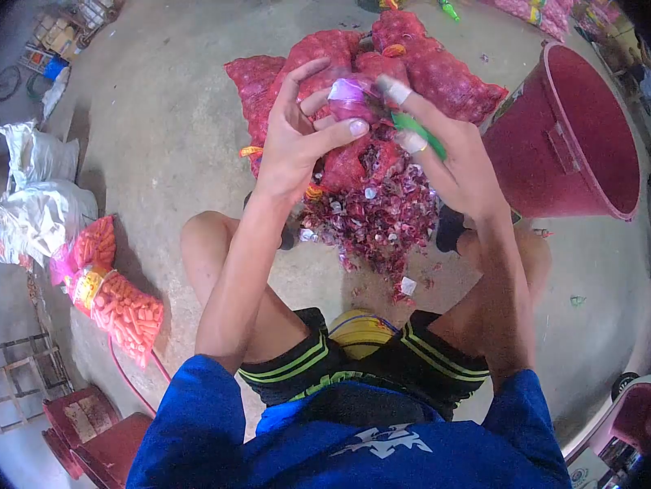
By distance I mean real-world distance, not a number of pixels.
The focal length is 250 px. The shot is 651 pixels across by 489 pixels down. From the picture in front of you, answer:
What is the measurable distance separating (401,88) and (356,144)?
0.59 metres

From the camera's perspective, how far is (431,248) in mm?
787

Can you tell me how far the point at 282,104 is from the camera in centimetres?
23.5

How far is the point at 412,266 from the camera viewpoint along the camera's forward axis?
0.80 meters

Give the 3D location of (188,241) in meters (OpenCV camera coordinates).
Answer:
(-0.202, -0.004, 0.333)

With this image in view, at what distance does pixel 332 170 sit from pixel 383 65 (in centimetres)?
40.1

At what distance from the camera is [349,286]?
81.5cm

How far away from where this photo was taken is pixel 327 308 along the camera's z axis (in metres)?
0.83

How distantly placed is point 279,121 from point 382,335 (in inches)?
18.69

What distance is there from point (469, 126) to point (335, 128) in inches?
5.23

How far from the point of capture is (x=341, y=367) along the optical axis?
0.46m

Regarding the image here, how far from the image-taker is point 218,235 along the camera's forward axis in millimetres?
334

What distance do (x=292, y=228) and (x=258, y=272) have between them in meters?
0.55

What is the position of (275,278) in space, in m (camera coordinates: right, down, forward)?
(-0.174, 0.116, 0.857)

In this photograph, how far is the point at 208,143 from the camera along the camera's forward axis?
85.9 cm

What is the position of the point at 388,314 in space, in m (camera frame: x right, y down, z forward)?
(0.210, 0.230, 0.796)

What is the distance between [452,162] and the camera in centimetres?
20.4
